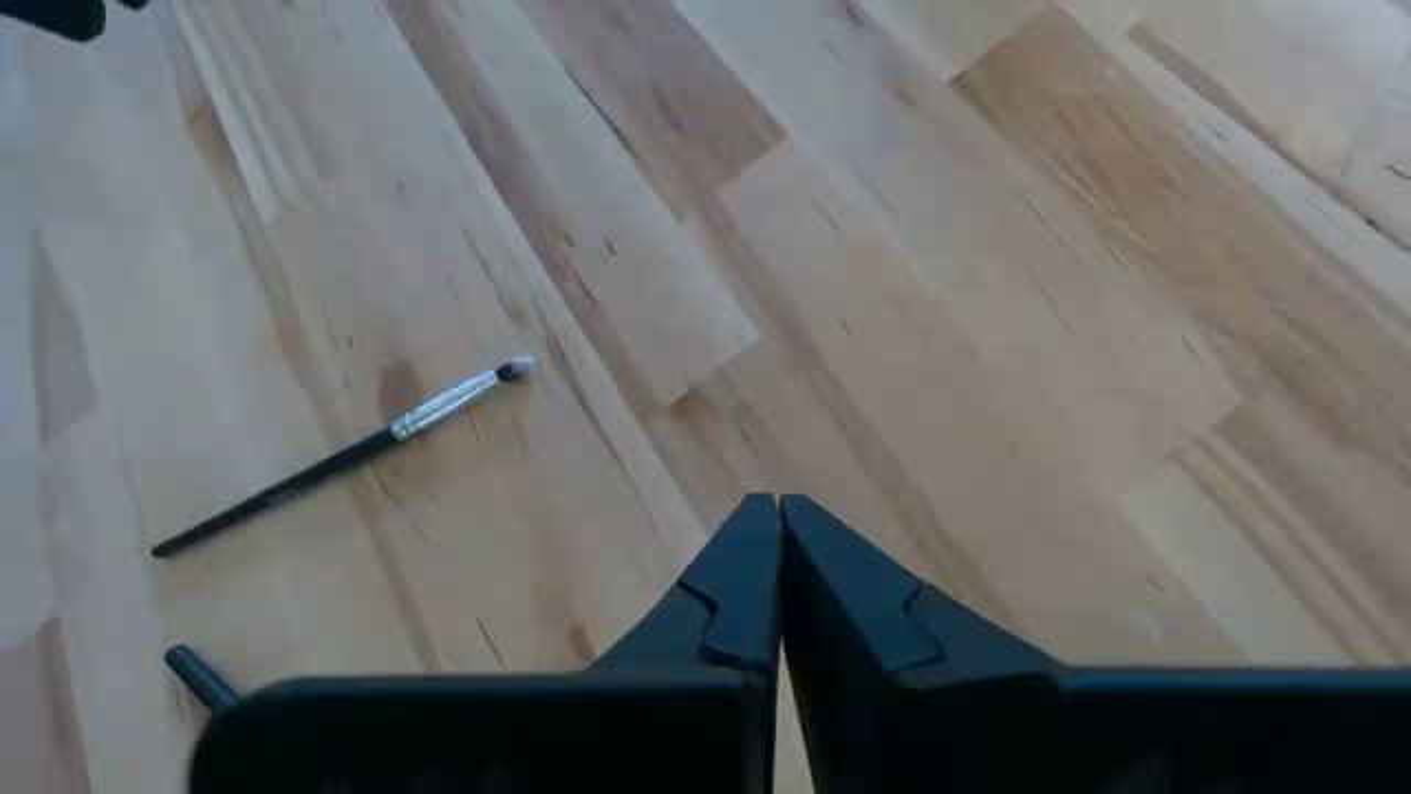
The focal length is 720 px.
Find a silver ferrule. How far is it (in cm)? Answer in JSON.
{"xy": [477, 387], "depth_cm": 23.1}
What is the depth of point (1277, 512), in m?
0.159
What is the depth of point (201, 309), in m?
0.278
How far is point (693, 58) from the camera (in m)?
0.241
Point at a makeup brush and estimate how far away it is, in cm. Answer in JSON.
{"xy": [408, 426], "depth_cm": 23.4}
